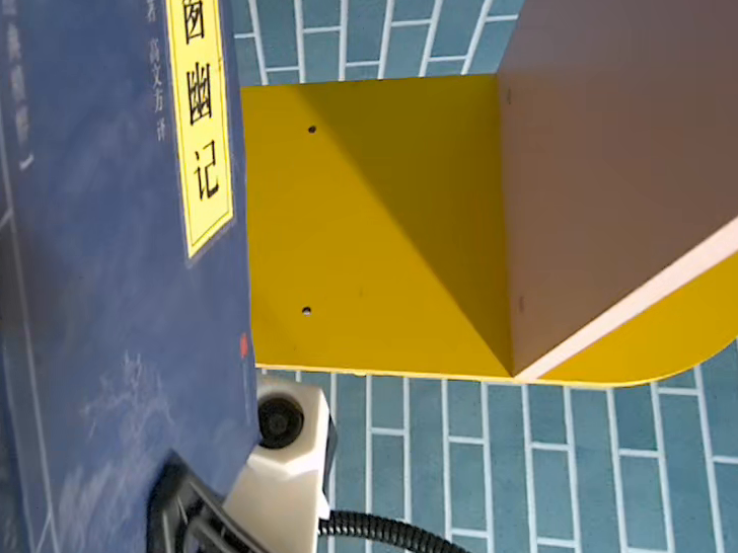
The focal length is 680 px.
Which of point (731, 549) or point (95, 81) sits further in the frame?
point (731, 549)

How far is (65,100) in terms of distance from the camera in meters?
0.095

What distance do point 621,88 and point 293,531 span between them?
0.207 m

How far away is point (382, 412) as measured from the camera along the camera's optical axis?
33.05 inches

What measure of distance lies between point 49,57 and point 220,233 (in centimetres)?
9.7

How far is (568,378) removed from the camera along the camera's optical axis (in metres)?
0.481

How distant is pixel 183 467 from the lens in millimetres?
156

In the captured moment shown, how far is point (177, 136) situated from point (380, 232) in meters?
0.338

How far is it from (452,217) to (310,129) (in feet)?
0.374

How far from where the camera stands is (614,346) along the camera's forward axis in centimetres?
48.3

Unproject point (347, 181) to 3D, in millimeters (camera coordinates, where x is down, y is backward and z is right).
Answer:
(-61, -495, -19)

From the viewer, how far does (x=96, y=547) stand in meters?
0.118

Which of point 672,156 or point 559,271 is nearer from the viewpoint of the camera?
point 672,156

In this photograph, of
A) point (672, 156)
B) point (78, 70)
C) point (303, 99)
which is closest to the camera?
point (78, 70)

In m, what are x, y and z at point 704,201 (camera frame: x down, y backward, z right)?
(-0.022, -0.253, 0.095)

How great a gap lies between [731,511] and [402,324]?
51.6cm

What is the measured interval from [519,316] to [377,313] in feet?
0.268

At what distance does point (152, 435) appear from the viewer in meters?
0.142

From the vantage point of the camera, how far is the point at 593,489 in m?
0.832

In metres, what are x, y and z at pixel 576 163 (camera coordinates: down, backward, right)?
(-0.049, -0.364, 0.088)

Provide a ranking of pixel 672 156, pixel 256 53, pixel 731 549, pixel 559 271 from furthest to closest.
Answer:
pixel 731 549
pixel 256 53
pixel 559 271
pixel 672 156

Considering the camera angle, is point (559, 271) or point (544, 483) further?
point (544, 483)

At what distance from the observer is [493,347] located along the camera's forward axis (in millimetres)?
470
